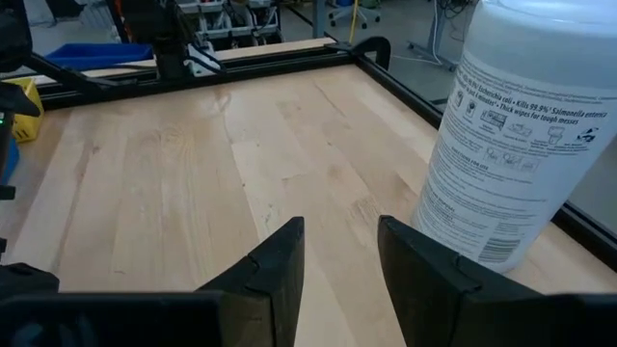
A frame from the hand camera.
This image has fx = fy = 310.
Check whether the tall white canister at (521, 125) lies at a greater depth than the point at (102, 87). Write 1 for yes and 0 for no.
0
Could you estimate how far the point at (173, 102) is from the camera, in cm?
Close to 53.2 centimeters.
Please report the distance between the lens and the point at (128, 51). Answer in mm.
It's roughly 2024 millimeters from the lens.
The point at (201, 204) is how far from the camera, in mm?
Its depth is about 352 millimeters.
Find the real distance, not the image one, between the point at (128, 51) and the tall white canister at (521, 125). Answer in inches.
Straight line: 94.4 inches.
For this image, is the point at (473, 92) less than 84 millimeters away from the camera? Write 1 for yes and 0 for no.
0
